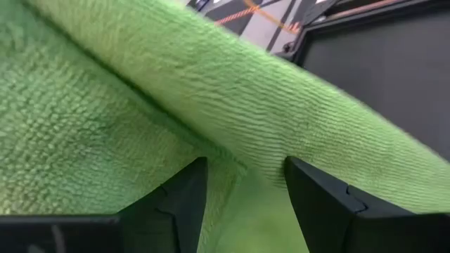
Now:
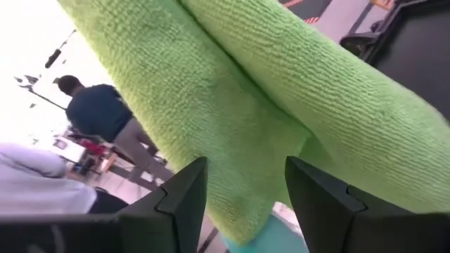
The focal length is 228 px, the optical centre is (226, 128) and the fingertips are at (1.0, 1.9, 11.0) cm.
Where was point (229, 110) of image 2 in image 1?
[139, 153]
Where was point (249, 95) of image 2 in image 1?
[165, 131]
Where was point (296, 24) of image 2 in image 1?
[213, 35]
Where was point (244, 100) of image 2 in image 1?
[158, 138]
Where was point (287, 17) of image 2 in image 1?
[201, 26]
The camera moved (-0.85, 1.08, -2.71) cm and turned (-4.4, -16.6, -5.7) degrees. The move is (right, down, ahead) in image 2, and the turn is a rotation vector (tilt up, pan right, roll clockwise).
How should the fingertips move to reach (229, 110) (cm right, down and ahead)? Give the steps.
Same point in image 1: (139, 153)
Lens distortion: small
Without the rotation = (139, 153) rotated by (4.4, 16.6, 5.7) degrees = (208, 129)
Parallax in x = 208 − 229 = -21 px
Pixels from centre = 208 − 226 = -18 px
Depth = (focal length × move right − pixels from centre × move ahead) / parallax = (228 × (-0.85) − (-18) × (-2.71)) / (-21) = (-193.8 − 48.78) / (-21) = -242.58 / (-21) = 11.6 cm
Right of the camera = (x − centre x) × depth / focal length = (229 − 226) × 11.6 / 228 = 0.2 cm
Down from the camera = (y − centre y) × depth / focal length = (110 − 128) × 11.6 / 228 = -0.9 cm
Offset = (right, down, depth) − fingertips = (0.2, -0.9, 11.6) − (1.0, 1.9, 11.0) = (-0.8, -2.8, 0.6) cm
Between the fingers? no
